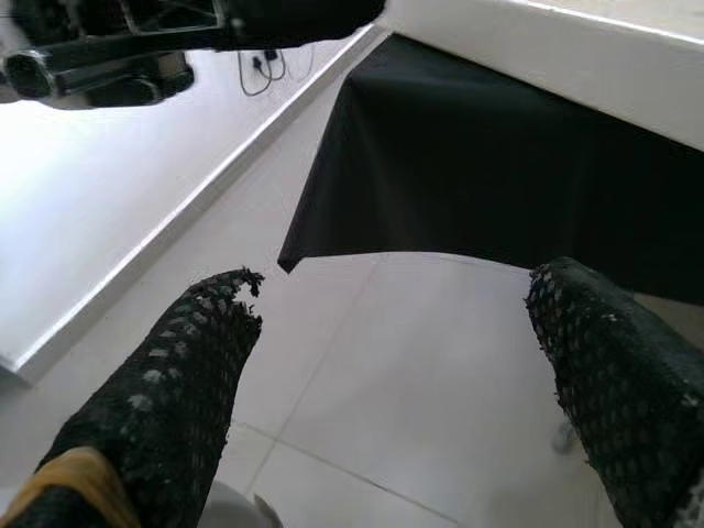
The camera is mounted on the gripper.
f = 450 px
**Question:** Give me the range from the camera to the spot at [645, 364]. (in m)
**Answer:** 0.063 metres

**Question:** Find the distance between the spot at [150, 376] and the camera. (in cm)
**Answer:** 6.3 centimetres

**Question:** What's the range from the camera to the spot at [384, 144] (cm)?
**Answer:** 31.7 centimetres

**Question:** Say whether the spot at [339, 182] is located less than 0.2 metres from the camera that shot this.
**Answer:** no

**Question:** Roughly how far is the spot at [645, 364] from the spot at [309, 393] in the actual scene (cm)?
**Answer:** 89.7 centimetres

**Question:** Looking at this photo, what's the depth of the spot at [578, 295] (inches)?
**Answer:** 3.2 inches

